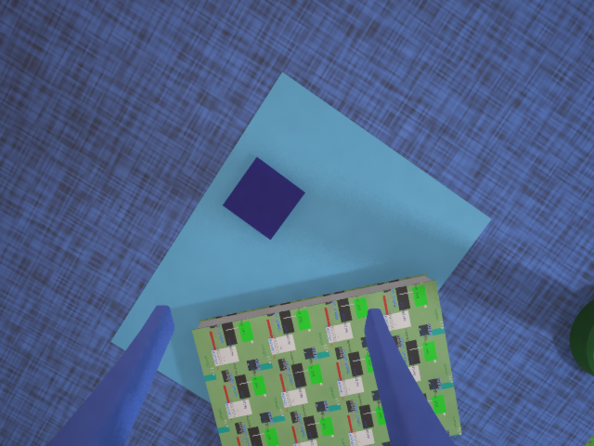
the spot at pixel column 565, row 200 range from camera ... 29cm
the spot at pixel column 24, row 32 depth estimate ... 27cm
the book @ column 322, row 366 camera distance ... 28cm
camera depth of the tile @ column 264, row 198 ... 28cm
straight-line distance the tile @ column 264, row 198 to the book @ column 322, row 366 ... 16cm
